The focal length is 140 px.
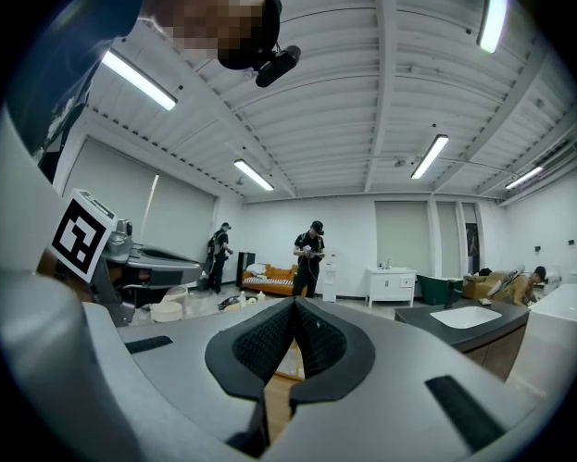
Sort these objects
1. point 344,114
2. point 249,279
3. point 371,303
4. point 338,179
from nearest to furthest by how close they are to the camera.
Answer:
point 344,114
point 371,303
point 338,179
point 249,279

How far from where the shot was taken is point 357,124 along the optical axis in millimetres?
1515

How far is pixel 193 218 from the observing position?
3164 mm

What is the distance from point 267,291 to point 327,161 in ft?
10.266

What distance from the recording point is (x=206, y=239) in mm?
3529

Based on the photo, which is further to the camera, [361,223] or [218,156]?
[361,223]

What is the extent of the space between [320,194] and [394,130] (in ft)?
7.370

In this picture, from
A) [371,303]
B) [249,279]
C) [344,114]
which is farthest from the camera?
[249,279]

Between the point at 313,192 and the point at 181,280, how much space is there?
3.709 m

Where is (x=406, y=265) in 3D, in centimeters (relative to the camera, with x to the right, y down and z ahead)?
(280.2, 83.0, 268.2)

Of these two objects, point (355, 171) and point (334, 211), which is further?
point (334, 211)

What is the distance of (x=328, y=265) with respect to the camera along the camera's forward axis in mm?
3065

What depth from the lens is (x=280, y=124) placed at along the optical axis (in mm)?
1708

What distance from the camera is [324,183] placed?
3337mm

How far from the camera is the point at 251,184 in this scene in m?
3.678

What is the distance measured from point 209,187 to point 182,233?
4.424ft

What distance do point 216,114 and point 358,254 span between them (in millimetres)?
3682

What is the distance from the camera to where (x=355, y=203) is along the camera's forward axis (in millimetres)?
3310

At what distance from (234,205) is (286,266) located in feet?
7.990

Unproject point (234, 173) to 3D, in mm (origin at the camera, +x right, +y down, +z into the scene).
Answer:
(-1303, -1380, 3144)

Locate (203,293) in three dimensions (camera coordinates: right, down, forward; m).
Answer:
(-1.936, 1.418, 2.768)

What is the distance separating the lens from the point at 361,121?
1.453 m

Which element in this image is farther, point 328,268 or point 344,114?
point 328,268
